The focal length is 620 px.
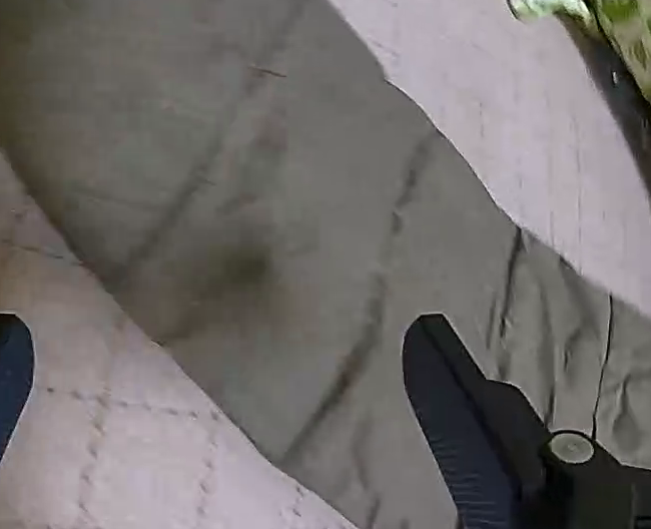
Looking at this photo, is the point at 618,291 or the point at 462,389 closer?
the point at 462,389

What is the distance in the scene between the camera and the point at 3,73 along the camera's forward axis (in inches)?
5.86

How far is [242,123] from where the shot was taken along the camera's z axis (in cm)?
18.9

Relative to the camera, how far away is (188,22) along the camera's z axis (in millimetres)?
182

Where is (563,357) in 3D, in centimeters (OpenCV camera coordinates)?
(11.4, 4.7, 27.9)

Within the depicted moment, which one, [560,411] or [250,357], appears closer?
[250,357]

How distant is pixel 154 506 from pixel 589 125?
16.24 inches

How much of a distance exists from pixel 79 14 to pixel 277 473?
0.500 feet

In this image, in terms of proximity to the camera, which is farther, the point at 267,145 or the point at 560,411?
the point at 560,411

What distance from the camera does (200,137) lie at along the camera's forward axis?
0.582ft

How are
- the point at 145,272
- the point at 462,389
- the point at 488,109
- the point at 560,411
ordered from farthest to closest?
1. the point at 488,109
2. the point at 560,411
3. the point at 145,272
4. the point at 462,389

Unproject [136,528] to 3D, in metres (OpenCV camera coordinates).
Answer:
(-0.047, 0.073, 0.151)

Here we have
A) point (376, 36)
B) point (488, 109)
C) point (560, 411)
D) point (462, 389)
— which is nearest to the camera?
point (462, 389)

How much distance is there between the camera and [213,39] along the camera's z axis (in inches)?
7.40

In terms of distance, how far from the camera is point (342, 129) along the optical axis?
0.22 metres

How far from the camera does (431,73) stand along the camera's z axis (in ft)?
1.05

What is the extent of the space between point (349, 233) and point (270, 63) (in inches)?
2.53

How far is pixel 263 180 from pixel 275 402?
0.07 metres

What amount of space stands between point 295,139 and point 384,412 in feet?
0.32

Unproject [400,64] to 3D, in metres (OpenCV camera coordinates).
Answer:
(0.040, -0.100, 0.303)

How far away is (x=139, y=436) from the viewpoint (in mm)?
159

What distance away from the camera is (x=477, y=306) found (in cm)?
25.2

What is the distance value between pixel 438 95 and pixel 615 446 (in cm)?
20.2
